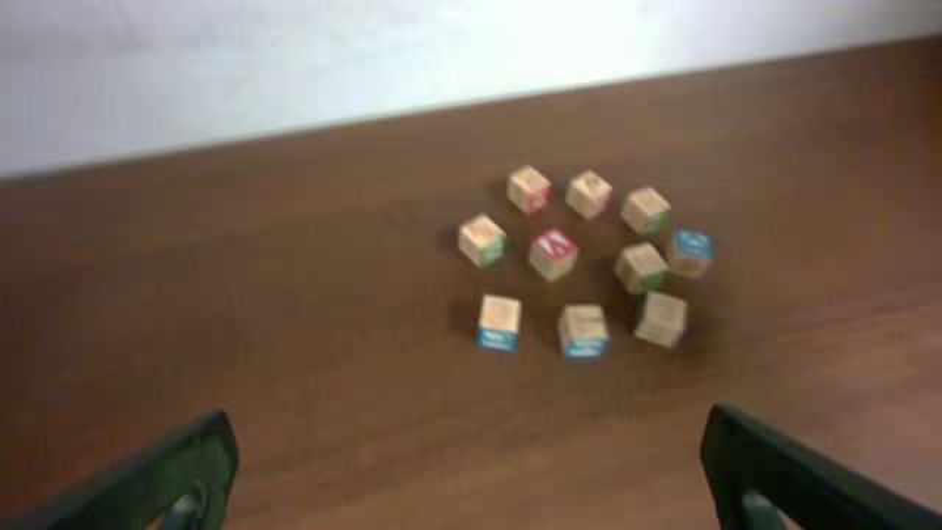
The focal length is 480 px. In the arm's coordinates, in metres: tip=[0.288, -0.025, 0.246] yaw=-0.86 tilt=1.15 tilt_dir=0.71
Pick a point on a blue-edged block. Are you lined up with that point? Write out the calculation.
Blue-edged block: pixel (495, 339)
Going straight down, the gripper lands: below the picture
Error right in the picture ≈ 0.022 m
Error up in the picture ≈ 0.165 m
Picture right, in the arm's axes = (cos(yaw), sin(yaw)) = (cos(-0.86), sin(-0.86)) = (0.652, -0.758)
Picture up, in the arm's axes = (-sin(yaw), cos(yaw)) = (0.758, 0.652)
Move = error right × picture right + error up × picture up = 0.022 × (0.652, -0.758) + 0.165 × (0.758, 0.652) = (0.139, 0.091) m
New position = tip + move = (0.288, -0.025) + (0.139, 0.091) = (0.427, 0.066) m
Distance to move = √(0.139² + 0.091²) = 0.166 m
Lined up (within 0.02 m)? 0.166 ≥ 0.02, so no
